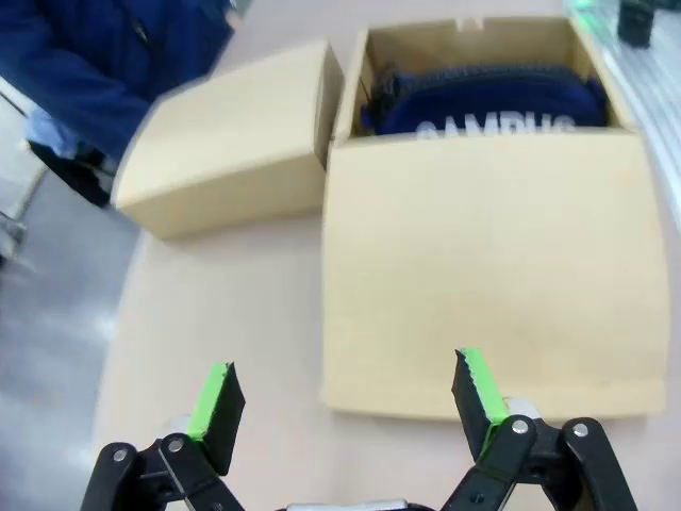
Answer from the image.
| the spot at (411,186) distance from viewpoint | 264 mm |
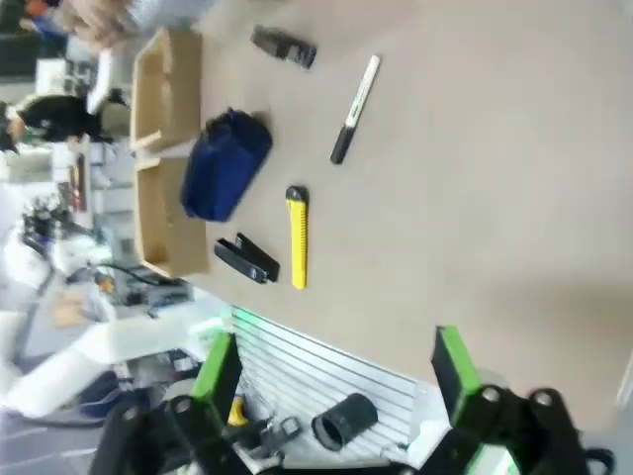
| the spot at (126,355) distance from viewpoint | 786 mm |
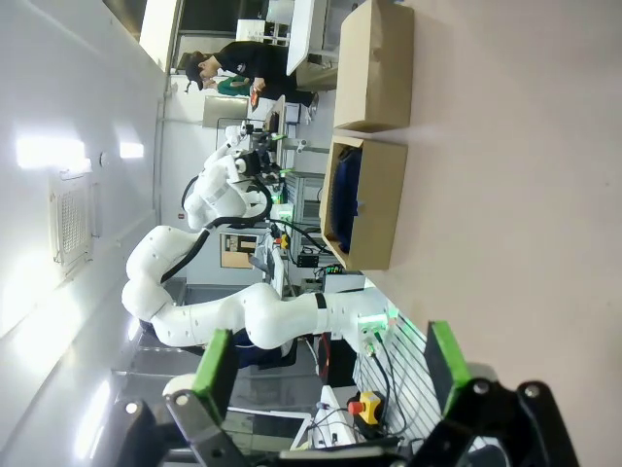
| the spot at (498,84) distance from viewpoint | 358 mm |
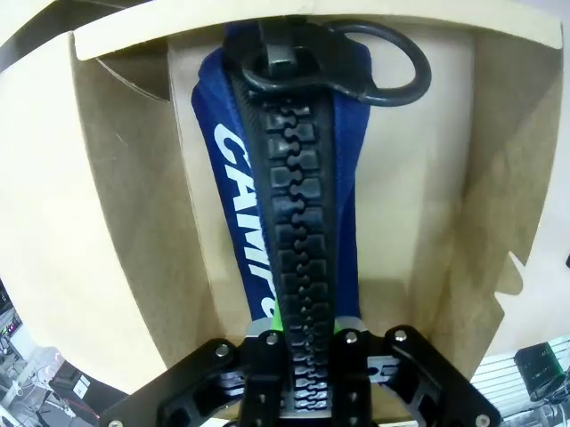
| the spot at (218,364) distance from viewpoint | 101 mm |
